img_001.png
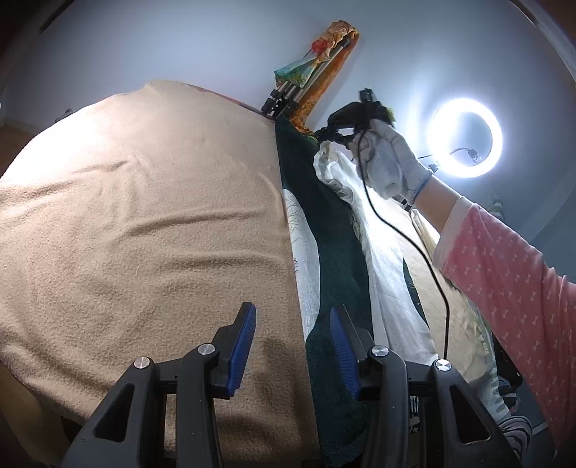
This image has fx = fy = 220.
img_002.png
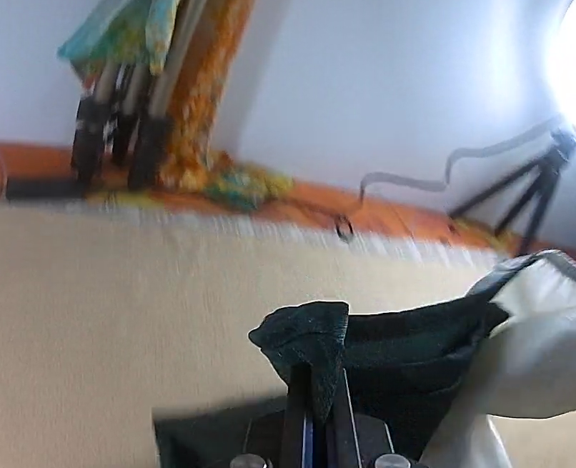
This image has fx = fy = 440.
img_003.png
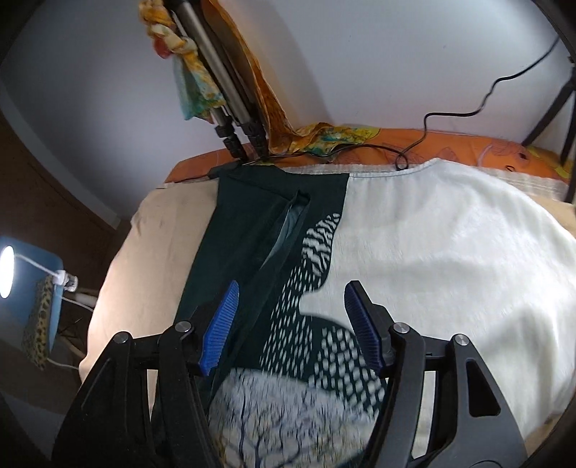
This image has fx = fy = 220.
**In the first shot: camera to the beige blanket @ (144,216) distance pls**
13.6 centimetres.

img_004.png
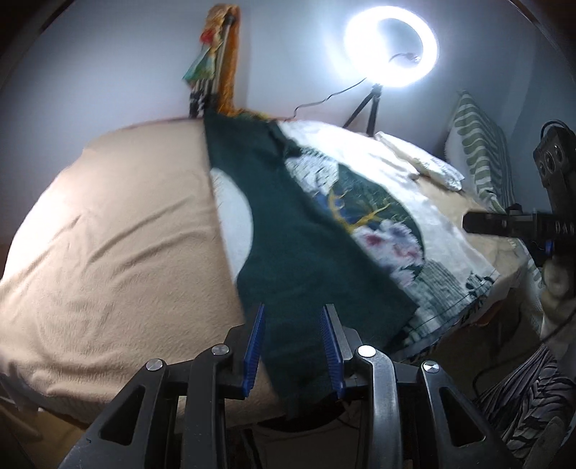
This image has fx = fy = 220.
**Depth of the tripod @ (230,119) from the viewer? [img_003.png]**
28.0 centimetres.

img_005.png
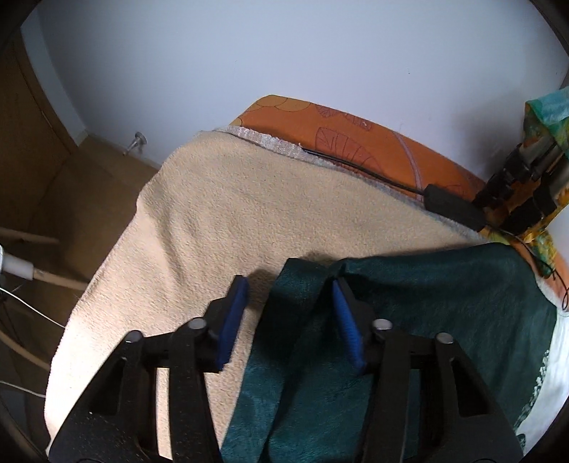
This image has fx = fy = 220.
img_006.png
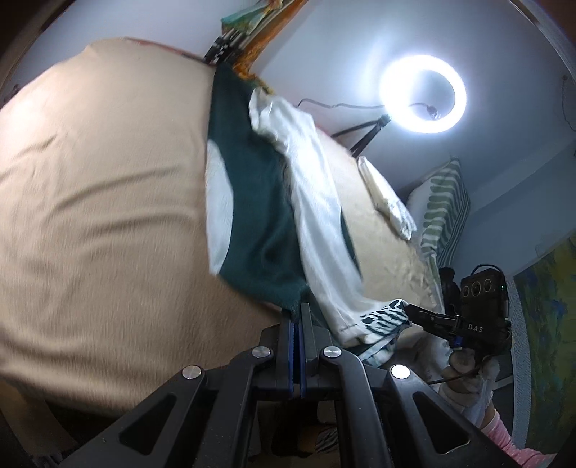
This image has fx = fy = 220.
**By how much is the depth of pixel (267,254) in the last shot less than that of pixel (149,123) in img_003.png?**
19.0 centimetres.

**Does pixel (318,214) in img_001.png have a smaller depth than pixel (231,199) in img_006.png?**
No.

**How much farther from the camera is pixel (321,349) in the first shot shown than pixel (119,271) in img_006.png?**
3.6 centimetres.

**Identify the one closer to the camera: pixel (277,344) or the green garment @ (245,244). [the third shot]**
Pixel (277,344).

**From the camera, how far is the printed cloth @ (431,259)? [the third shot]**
15.3 centimetres.

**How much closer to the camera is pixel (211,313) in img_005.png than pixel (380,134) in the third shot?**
17.8 centimetres.

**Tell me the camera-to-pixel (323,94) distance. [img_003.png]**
25.4 centimetres.

